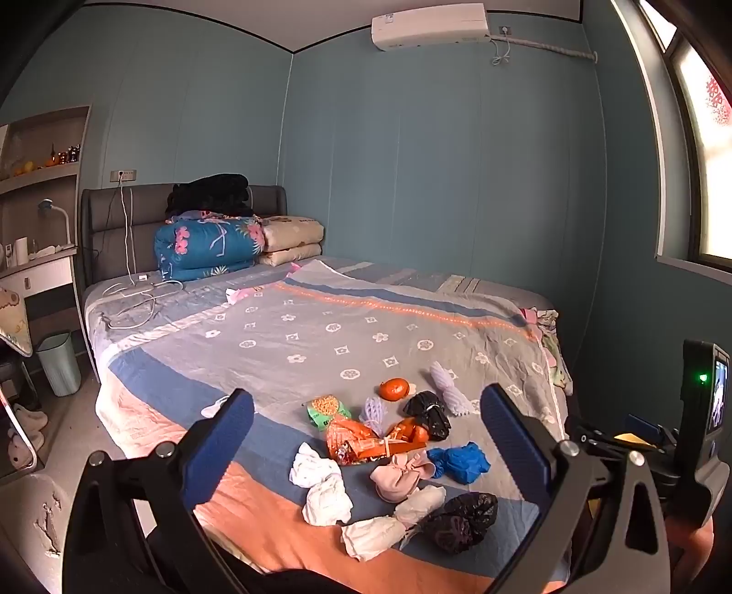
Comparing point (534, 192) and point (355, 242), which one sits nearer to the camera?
point (534, 192)

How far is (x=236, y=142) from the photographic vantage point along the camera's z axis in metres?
1.931

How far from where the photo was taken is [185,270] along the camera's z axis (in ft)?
4.356

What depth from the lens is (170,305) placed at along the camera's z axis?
1.003 meters

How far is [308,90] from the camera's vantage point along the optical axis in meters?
2.023

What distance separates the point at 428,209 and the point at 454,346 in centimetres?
135.3

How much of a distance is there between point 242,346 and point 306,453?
0.451 m

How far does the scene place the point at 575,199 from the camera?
1.278 m

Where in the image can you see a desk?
(41,270)

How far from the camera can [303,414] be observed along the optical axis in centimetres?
49.2

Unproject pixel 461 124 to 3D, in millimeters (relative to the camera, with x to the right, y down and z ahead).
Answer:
(641, -1259, 1513)

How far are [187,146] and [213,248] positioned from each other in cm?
107.1

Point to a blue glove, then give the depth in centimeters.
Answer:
[460,462], 35.1 centimeters

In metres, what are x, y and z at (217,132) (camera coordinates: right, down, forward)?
(-1.226, -1.470, 1.738)

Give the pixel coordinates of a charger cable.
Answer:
(154, 308)

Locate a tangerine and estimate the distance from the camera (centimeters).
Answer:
(395, 389), 55.1 centimeters

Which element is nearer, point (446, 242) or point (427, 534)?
point (427, 534)

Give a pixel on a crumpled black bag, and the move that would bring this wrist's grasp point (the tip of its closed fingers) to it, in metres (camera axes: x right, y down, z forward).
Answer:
[462,521], offset (0.109, 0.204, 0.108)

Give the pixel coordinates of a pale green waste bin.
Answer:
(60,363)

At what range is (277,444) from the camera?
1.333 feet

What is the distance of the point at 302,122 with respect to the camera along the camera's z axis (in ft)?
7.055

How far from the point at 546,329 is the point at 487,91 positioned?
1619mm

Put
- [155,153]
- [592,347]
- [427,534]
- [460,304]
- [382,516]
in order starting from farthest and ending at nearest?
[155,153] → [592,347] → [460,304] → [382,516] → [427,534]
